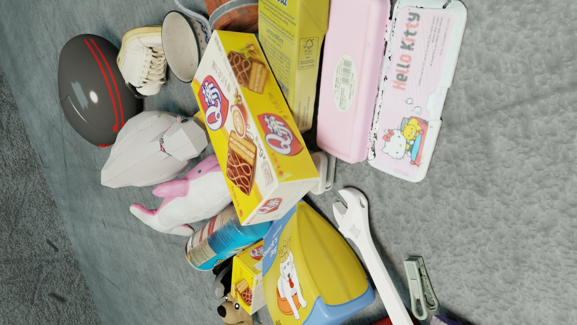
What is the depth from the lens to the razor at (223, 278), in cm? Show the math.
Edges: (223, 261), (220, 298)
Physical span across the view ~ 7.3 cm
Span in pixels = sqrt((223 - 220)**2 + (298 - 261)**2) = 37 px
Focal length ~ 410 px
Distance = focal length * physical span / span in pixels = 410 * 7.3 / 37 = 80.9 cm
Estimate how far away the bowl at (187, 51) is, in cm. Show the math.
Edges: (185, 14), (185, 82)
Physical span across the view ~ 11.5 cm
Span in pixels = 82 - 14 = 68 px
Distance = focal length * physical span / span in pixels = 410 * 11.5 / 68 = 69.3 cm
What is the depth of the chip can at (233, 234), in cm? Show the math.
Edges: (196, 269), (270, 221)
Physical span across the view ~ 16.0 cm
Span in pixels = sqrt((270 - 196)**2 + (269 - 221)**2) = 88 px
Distance = focal length * physical span / span in pixels = 410 * 16.0 / 88 = 74.5 cm
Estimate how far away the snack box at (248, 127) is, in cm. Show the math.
Edges: (215, 30), (285, 213)
Physical span across the view ~ 25.3 cm
Span in pixels = sqrt((285 - 215)**2 + (213 - 30)**2) = 196 px
Distance = focal length * physical span / span in pixels = 410 * 25.3 / 196 = 52.9 cm
